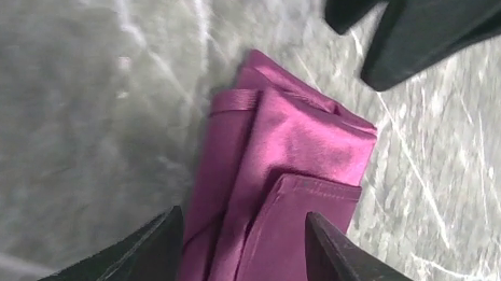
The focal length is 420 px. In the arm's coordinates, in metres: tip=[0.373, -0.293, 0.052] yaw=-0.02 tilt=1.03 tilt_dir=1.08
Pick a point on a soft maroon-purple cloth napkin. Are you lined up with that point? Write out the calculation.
Soft maroon-purple cloth napkin: pixel (286, 157)
Going straight down, the gripper lands at: (215, 216)
Error right in the picture ≈ 0.027 m
Error up in the picture ≈ 0.023 m
Picture right, in the arm's axes = (cos(yaw), sin(yaw)) = (cos(-0.02), sin(-0.02)) = (1.000, -0.020)
Picture up, in the arm's axes = (-sin(yaw), cos(yaw)) = (0.020, 1.000)
Move = error right × picture right + error up × picture up = 0.027 × (1.000, -0.020) + 0.023 × (0.020, 1.000) = (0.027, 0.022) m
New position = tip + move = (0.373, -0.293) + (0.027, 0.022) = (0.400, -0.271) m
Length of the move = √(0.027² + 0.022²) = 0.035 m
Lined up (within 0.02 m)? 0.035 ≥ 0.02, so no
